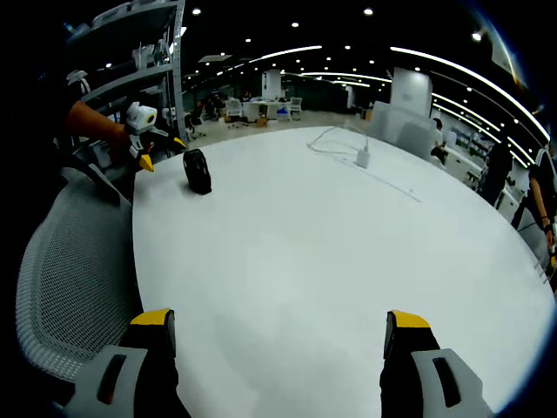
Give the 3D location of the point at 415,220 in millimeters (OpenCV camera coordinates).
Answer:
(269, -2, 298)

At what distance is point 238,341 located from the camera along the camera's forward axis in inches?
6.05

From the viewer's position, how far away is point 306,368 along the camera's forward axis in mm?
134

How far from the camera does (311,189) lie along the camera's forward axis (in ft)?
1.197

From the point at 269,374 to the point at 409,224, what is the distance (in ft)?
1.090

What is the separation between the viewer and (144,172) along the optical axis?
1.668 feet

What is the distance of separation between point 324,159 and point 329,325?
431 mm

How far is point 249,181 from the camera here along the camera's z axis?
38.8 centimetres

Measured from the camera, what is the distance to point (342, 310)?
0.182 m

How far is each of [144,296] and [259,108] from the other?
4.519 meters

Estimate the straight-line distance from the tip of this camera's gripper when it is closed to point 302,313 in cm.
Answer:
7.0

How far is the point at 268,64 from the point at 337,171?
5.697 m

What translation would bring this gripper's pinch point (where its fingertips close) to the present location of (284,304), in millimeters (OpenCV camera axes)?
(-1, 29, 64)

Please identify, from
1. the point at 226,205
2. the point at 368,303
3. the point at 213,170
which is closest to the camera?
the point at 368,303

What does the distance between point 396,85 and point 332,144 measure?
4.269 meters

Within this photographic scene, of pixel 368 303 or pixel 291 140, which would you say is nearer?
pixel 368 303

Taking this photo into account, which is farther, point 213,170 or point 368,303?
point 213,170

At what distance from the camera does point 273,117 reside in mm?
3898

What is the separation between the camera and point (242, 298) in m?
0.193

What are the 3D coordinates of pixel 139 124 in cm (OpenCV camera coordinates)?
(-32.2, -22.0, 28.4)

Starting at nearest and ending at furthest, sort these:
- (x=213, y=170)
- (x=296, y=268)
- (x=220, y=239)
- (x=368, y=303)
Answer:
(x=368, y=303)
(x=296, y=268)
(x=220, y=239)
(x=213, y=170)

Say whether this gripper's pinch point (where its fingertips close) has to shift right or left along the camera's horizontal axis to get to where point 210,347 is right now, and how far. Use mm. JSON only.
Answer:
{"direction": "left", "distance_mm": 76}

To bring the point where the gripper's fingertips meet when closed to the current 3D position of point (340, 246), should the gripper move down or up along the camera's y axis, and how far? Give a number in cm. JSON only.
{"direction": "up", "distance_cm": 2.7}

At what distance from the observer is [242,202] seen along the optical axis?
33.0 centimetres

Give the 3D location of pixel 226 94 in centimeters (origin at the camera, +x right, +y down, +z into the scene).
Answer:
(-158.0, -369.2, 426.4)

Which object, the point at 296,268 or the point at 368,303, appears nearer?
the point at 368,303

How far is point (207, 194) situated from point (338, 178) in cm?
28.9
